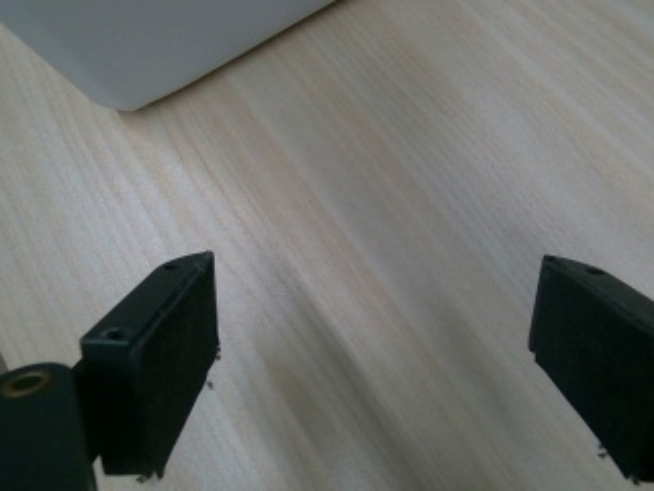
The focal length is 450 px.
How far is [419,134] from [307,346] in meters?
0.076

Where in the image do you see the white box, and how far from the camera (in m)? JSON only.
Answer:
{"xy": [154, 52], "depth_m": 0.131}

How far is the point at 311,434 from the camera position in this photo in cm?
12.5

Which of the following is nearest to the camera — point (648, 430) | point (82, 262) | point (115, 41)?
point (648, 430)

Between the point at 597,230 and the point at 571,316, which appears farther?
the point at 597,230

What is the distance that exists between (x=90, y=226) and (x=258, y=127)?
6.4 cm

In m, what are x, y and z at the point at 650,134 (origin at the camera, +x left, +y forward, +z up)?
(-0.102, 0.138, 0.035)

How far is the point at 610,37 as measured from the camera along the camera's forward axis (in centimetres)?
14.7

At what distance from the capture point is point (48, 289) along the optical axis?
142 millimetres

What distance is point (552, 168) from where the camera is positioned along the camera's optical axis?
13.8 centimetres

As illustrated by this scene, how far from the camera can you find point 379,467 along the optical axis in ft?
0.399

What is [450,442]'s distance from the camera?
12.2cm

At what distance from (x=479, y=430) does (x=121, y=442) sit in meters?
0.094

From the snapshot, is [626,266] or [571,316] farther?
[626,266]

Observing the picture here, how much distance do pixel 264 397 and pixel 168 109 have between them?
0.334 ft

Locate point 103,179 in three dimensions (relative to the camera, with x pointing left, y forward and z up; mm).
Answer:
(75, 150, 22)

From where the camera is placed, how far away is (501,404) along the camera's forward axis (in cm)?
12.3

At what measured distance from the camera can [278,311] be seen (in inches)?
5.28
